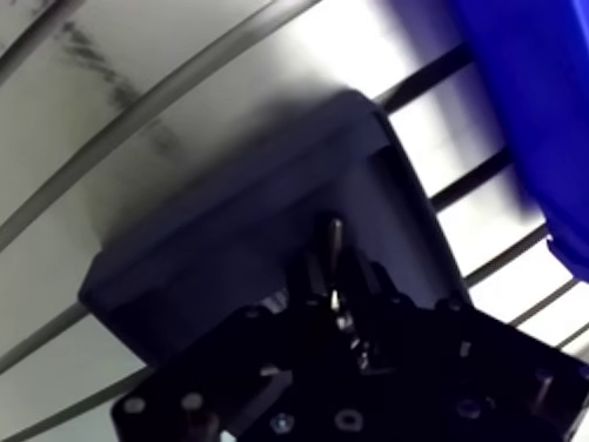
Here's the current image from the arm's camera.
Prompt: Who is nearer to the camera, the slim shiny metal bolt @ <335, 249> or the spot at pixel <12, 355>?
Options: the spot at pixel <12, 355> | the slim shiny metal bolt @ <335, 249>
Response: the slim shiny metal bolt @ <335, 249>

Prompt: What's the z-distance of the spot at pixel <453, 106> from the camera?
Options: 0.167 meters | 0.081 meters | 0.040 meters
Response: 0.167 meters

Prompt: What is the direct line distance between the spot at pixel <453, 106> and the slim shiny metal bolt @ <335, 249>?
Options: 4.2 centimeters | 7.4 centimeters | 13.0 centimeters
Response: 7.4 centimeters

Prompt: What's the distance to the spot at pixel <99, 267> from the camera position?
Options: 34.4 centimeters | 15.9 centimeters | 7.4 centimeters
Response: 15.9 centimeters

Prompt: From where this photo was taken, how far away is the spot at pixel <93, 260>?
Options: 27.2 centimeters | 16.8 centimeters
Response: 16.8 centimeters

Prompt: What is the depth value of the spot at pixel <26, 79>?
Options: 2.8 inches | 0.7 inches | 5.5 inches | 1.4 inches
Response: 5.5 inches

